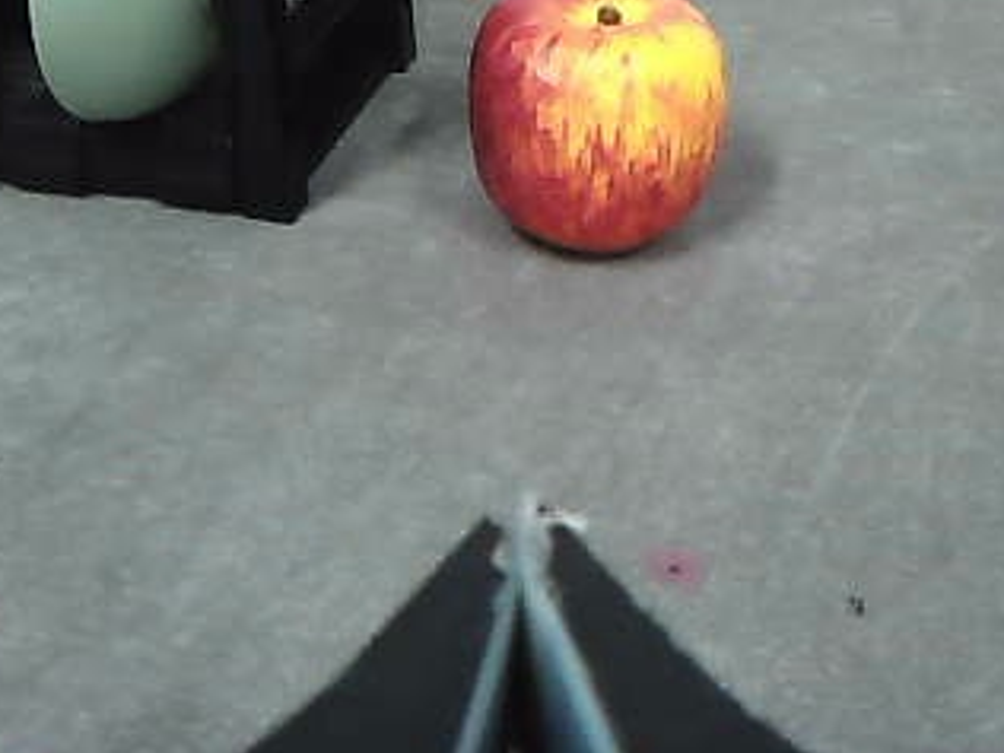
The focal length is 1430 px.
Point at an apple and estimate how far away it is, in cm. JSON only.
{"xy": [598, 84], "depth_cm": 35.8}
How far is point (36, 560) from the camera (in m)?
0.30
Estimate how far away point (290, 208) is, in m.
0.41
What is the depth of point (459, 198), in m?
0.42
